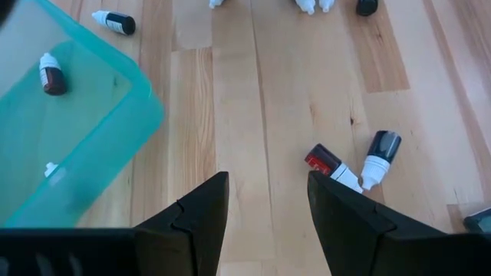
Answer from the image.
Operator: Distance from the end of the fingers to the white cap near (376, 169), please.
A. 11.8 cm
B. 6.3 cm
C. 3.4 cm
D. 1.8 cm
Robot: A
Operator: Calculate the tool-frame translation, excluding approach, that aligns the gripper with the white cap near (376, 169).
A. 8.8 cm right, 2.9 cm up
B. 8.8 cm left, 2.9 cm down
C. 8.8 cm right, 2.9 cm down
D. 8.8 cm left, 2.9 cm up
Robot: C
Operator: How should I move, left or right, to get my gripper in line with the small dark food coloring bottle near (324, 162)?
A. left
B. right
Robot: B
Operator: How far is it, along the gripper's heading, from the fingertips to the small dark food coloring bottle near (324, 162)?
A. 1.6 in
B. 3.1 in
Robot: B
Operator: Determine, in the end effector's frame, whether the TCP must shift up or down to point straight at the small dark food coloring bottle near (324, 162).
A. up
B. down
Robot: B
